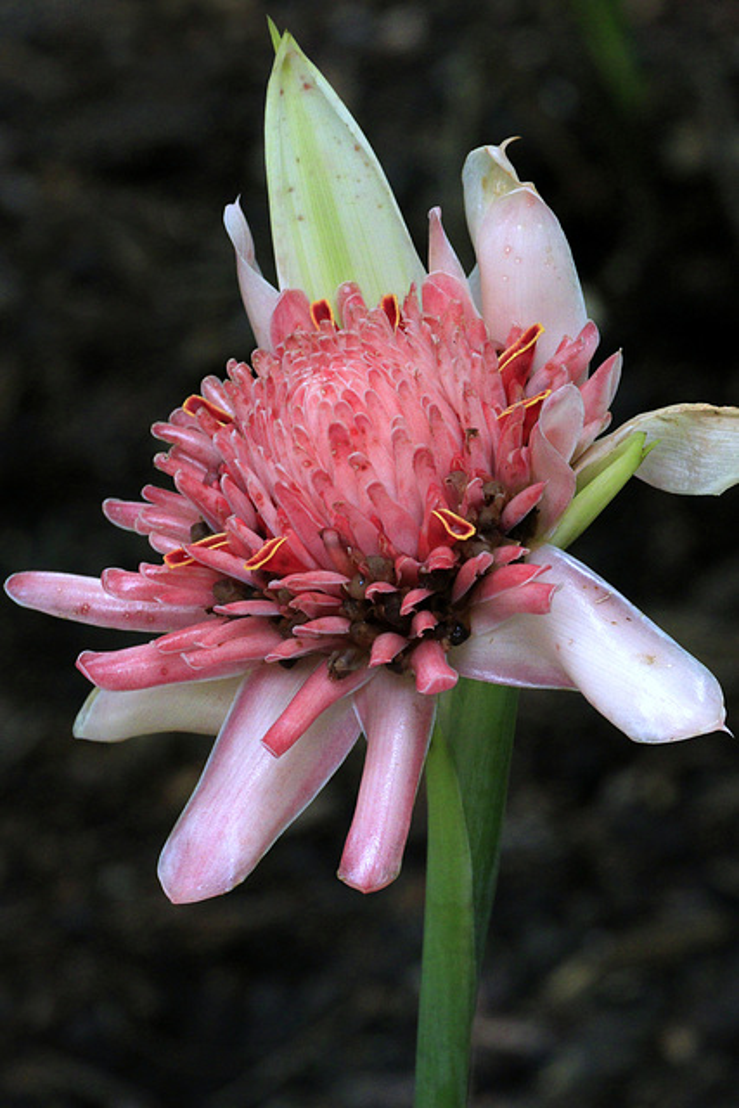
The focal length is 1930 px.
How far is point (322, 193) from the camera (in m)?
0.378
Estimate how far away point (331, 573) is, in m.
0.328
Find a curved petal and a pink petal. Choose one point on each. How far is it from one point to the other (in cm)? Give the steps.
Curved petal: pixel (620, 657), depth: about 31.2 cm
Pink petal: pixel (251, 788), depth: about 33.0 cm
Gap across the image: about 6.5 cm
Depth gap = 33.0 - 31.2 = 1.8 cm
Total distance = sqrt(gap across the image^2 + depth gap^2) = sqrt(6.5^2 + 1.8^2) = 6.7 cm
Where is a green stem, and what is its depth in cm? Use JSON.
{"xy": [461, 878], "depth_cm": 33.7}
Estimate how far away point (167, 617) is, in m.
0.352
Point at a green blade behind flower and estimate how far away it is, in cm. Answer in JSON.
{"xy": [327, 193], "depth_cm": 37.7}
